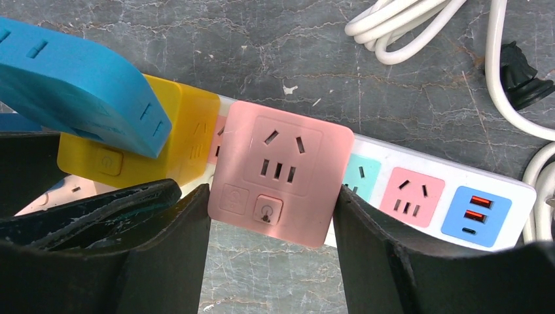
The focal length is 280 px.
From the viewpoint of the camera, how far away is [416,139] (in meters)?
0.206

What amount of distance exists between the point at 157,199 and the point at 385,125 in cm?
16.2

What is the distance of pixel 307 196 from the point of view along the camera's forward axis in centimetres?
13.0

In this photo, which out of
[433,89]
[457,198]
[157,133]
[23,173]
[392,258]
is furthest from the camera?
[433,89]

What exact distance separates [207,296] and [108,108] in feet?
0.691

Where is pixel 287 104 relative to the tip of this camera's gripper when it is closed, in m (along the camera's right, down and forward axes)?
(0.010, -0.057, 0.065)

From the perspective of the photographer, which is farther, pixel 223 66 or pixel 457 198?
pixel 223 66

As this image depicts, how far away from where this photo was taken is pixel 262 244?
9.19 inches

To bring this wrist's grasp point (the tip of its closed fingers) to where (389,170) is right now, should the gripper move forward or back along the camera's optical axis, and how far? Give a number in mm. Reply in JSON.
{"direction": "forward", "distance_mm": 33}

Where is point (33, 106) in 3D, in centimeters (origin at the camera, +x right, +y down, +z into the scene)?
(-9.3, -2.0, 10.7)

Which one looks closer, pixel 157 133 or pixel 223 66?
pixel 157 133

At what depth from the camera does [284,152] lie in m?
0.129

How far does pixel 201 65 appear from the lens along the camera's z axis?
0.218 meters

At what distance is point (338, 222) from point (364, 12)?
14.3 cm

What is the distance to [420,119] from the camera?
0.204 metres

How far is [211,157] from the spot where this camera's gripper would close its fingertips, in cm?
6.2

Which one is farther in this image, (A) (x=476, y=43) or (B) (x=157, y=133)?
(A) (x=476, y=43)

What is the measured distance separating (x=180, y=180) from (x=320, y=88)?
4.69 inches

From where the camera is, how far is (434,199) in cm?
18.2

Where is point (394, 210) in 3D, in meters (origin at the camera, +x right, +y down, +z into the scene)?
(0.078, 0.034, 0.186)

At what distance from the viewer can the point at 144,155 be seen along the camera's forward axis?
0.427 feet

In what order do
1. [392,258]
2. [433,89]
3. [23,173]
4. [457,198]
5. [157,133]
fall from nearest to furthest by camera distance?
[392,258], [157,133], [23,173], [457,198], [433,89]

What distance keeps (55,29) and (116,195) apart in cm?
20.3

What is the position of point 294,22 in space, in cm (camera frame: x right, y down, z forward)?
(1.3, -9.8, 20.5)

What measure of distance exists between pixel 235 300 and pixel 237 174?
16.2 centimetres

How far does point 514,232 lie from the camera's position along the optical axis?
178 millimetres

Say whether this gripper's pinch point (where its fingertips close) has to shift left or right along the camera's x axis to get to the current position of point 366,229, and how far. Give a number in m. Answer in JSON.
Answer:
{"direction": "right", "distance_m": 0.031}
